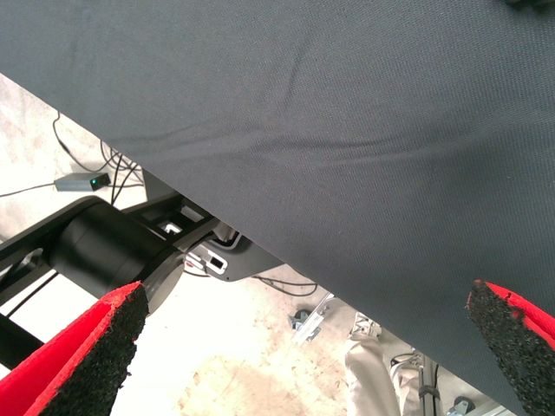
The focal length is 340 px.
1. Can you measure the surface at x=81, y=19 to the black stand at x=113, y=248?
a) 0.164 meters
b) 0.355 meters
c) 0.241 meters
b
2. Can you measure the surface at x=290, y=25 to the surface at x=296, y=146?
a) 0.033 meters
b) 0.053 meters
b
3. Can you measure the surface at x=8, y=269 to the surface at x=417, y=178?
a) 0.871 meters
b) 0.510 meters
b
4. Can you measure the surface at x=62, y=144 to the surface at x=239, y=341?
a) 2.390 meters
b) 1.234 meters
b
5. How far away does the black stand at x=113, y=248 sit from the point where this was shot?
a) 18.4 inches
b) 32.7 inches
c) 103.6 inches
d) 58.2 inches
a
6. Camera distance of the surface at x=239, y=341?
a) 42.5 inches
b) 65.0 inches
b
